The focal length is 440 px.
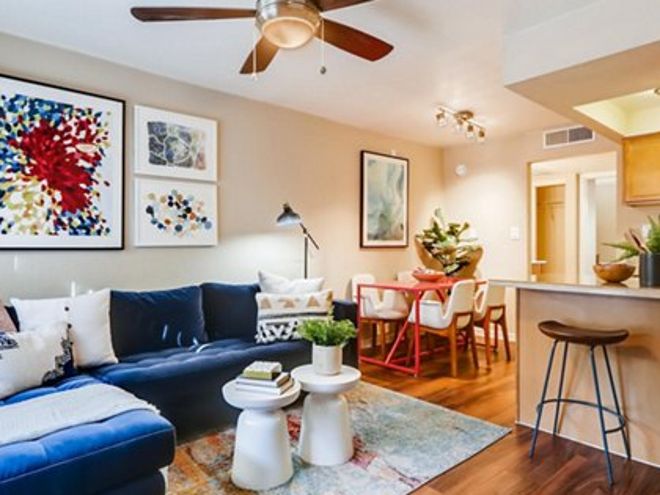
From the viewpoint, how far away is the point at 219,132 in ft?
12.2

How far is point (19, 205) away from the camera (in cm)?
270

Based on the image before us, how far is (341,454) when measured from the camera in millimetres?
2314

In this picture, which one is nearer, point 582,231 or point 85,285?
point 85,285

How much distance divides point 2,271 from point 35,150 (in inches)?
31.1

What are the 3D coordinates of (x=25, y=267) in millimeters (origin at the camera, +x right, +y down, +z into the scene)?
(-1956, 132, 2757)

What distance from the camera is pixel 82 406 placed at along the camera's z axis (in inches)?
71.3

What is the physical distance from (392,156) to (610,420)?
3.53 metres

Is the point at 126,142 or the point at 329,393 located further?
the point at 126,142

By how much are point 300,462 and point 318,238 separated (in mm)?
2510

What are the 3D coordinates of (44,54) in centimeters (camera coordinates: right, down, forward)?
(-187, -127, 283)

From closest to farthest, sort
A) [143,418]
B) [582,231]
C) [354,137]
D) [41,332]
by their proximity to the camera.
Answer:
[143,418] < [41,332] < [354,137] < [582,231]

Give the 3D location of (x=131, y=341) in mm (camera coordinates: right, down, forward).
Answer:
(-1324, 627, 2862)

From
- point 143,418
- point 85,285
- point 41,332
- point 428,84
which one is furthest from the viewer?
point 428,84

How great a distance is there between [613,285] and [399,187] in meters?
3.02

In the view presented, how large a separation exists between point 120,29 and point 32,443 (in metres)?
2.33

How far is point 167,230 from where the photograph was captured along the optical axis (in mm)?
3372

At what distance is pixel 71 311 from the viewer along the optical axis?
101 inches

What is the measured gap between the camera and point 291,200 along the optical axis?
4.26 m

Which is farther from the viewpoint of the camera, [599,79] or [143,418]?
[599,79]

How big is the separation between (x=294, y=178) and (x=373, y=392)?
2.12 metres

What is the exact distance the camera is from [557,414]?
2.67 metres

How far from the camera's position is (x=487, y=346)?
168 inches
